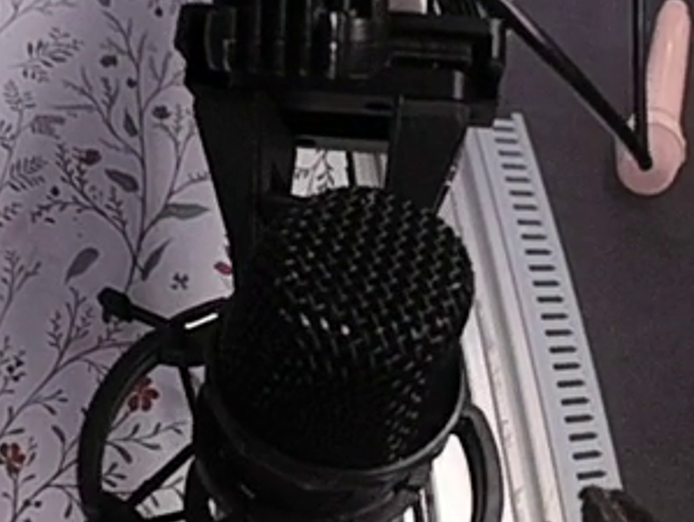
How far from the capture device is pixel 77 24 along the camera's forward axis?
0.506m

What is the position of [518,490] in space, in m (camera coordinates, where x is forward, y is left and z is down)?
(0.402, -0.091, 0.122)

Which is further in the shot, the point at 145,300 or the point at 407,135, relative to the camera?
the point at 145,300

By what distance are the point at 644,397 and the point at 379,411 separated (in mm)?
372

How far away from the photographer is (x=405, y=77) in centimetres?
21.8

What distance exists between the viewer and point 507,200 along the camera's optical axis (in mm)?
501

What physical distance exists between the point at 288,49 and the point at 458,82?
0.080m

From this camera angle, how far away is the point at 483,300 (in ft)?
1.507

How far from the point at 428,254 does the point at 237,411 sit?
41mm

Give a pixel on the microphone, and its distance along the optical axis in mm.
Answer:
(335, 337), 118 mm

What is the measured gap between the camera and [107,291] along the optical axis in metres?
0.403

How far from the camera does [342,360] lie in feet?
0.389

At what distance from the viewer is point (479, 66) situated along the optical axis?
0.748 ft

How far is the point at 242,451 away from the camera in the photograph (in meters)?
0.131

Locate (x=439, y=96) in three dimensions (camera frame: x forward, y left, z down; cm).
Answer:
(21.8, -2.6, -4.6)

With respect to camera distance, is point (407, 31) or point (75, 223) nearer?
point (407, 31)

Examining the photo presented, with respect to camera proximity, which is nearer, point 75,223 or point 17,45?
point 75,223

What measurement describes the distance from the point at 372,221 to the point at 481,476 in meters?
0.083
